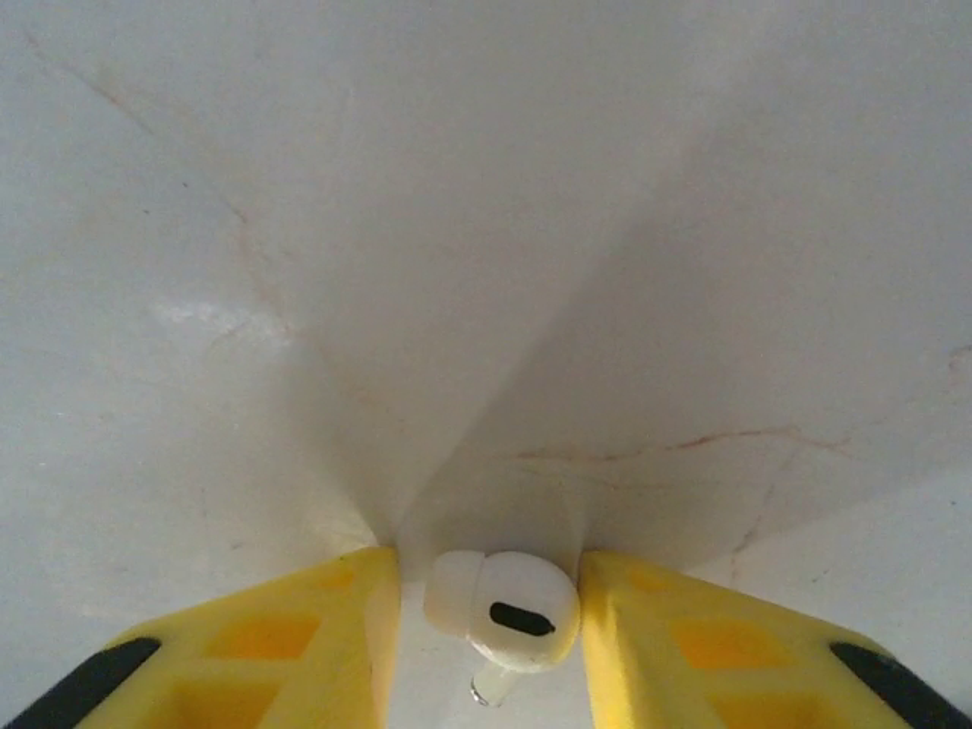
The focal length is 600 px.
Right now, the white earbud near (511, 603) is 0.011 metres from the gripper tips.
